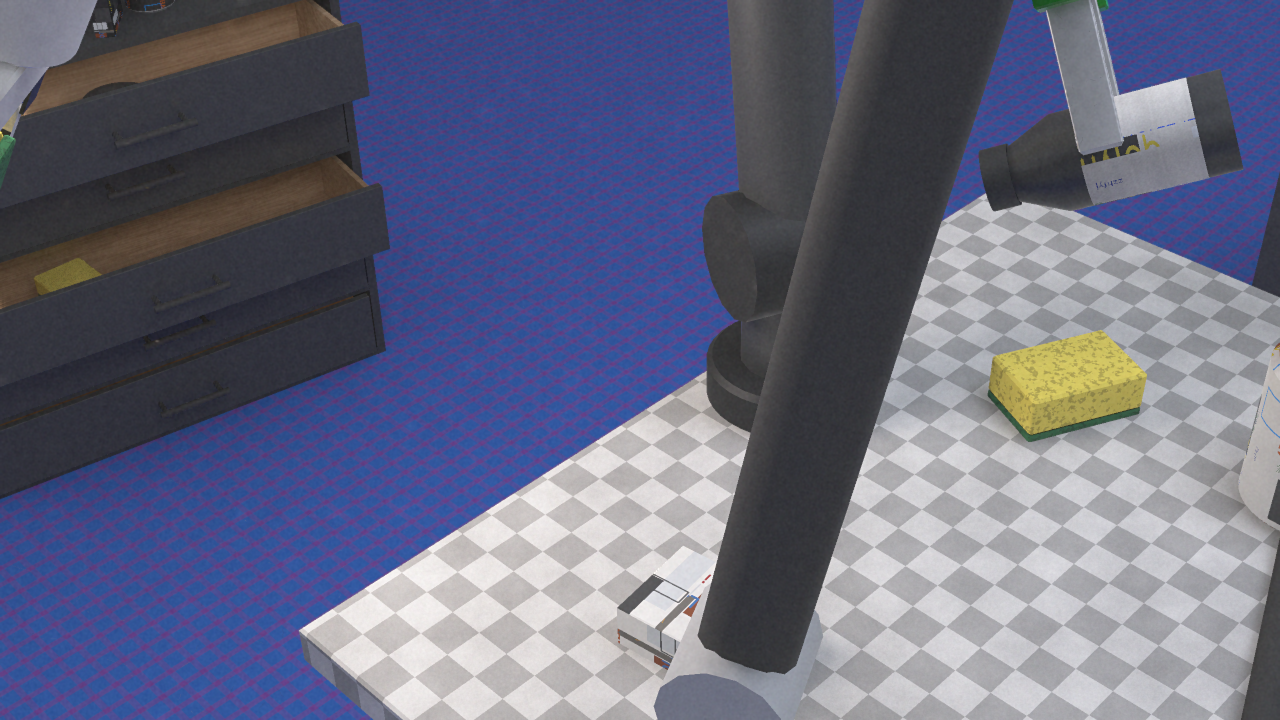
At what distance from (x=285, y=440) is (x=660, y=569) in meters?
1.593

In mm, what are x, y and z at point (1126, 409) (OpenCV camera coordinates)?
(344, 35, 1167)

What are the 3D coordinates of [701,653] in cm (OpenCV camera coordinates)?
(3.0, 14.5, 81.6)

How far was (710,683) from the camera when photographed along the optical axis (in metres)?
0.804

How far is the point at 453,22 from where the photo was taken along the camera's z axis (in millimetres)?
3686

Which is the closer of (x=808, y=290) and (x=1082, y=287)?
(x=808, y=290)

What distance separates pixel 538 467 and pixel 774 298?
139.0 centimetres

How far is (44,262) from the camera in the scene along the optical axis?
2358 millimetres

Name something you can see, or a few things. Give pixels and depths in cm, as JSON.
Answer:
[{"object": "bottle", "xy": [1146, 160], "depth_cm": 73.9}]

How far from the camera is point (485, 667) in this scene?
3.254 ft

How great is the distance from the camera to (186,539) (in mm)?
2332

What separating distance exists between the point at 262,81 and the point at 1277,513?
1.523m

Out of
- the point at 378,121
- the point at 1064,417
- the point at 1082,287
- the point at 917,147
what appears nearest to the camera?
the point at 917,147

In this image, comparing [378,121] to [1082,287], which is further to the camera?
[378,121]

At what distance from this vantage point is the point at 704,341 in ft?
8.840

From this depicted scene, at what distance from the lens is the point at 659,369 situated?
2635 millimetres

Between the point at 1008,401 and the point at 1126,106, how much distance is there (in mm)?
447

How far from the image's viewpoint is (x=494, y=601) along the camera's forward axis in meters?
1.036
